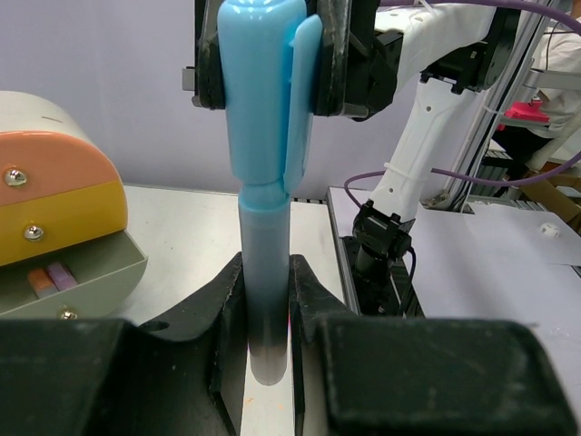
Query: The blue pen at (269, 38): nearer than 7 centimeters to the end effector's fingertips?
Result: No.
